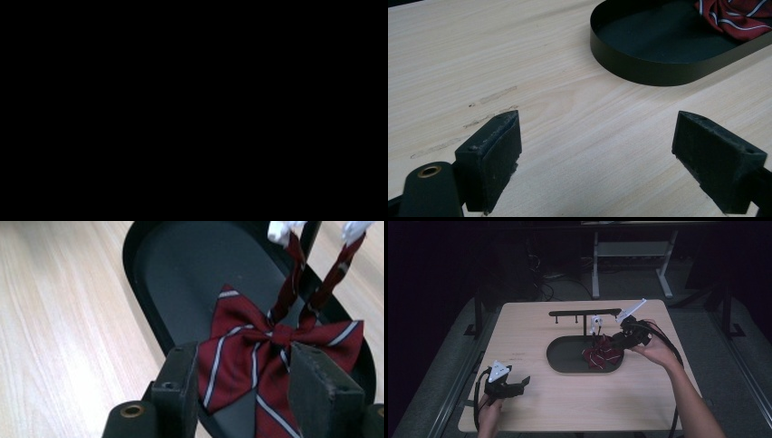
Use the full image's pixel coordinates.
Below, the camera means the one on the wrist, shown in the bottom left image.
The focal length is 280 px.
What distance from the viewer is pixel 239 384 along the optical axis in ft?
0.807

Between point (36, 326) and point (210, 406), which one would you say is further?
point (36, 326)

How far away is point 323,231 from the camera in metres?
0.311

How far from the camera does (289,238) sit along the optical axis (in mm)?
155

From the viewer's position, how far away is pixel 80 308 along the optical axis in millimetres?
309

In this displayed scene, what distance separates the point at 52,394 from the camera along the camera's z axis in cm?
27.3

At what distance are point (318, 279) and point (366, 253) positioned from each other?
0.091m

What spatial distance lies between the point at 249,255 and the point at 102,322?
17.0 cm

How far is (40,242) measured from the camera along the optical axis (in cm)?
35.5

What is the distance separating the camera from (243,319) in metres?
0.253

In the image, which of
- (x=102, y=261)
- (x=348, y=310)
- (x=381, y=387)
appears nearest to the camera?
(x=381, y=387)

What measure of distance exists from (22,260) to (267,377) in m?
0.307

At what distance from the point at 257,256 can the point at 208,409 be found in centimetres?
17.2

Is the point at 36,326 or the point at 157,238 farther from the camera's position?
the point at 157,238

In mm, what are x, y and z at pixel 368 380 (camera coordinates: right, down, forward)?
(148, 43, 220)

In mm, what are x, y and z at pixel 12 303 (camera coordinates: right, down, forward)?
(-193, -28, 323)

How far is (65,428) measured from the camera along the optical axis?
258 millimetres
